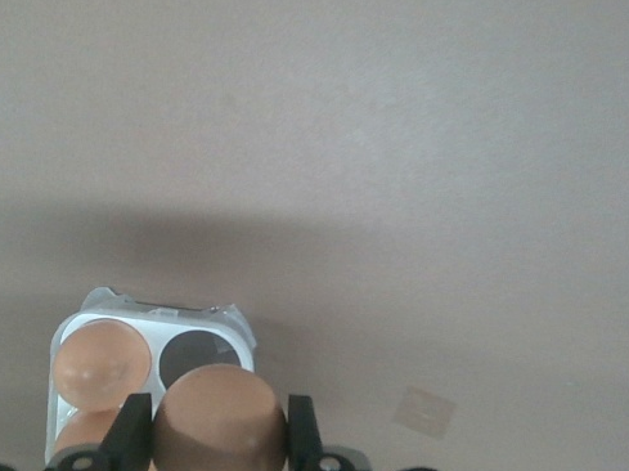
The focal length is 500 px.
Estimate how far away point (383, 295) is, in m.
0.27
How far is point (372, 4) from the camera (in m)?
0.25
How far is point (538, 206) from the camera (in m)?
0.26
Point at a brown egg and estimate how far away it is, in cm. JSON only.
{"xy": [102, 364], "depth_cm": 23.0}
